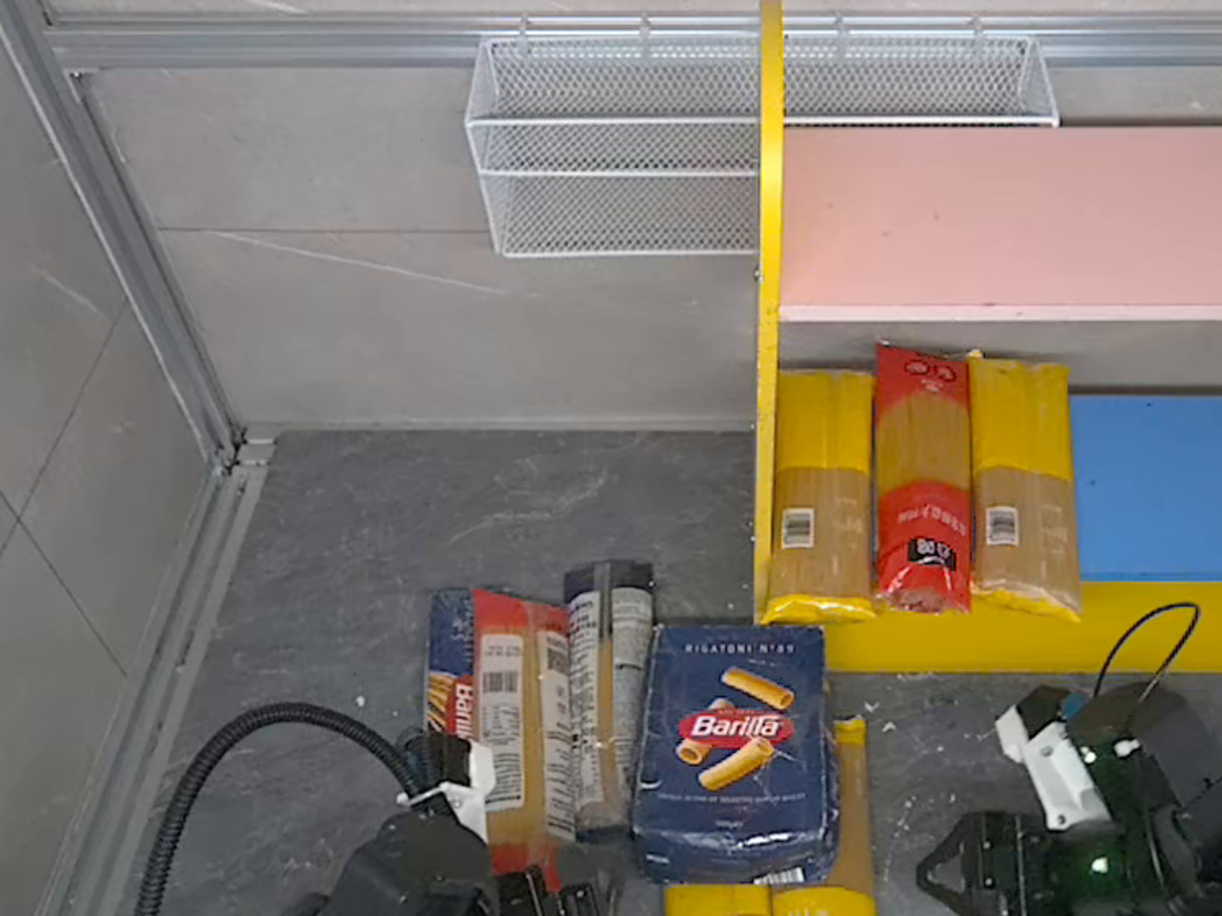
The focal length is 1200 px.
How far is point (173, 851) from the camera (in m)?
0.535
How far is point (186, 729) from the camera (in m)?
1.014
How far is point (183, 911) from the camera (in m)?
0.918
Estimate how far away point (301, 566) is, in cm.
112.5
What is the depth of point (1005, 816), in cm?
71.4
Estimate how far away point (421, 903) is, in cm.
55.1
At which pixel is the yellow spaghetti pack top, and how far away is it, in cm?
(823, 428), 99.7 cm
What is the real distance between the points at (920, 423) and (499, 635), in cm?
39.6
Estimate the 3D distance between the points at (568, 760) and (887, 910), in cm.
27.4
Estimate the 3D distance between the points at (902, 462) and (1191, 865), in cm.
43.3
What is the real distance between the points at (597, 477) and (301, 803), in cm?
41.5
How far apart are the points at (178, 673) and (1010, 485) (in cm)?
74.5
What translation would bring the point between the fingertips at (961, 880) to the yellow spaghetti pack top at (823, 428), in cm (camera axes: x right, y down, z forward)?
-7.8, -31.9, 19.9
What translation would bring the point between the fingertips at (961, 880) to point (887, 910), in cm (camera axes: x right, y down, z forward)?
-3.6, 5.5, 11.1
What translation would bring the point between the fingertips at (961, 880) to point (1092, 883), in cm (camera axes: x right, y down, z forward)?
5.2, -3.3, -12.0
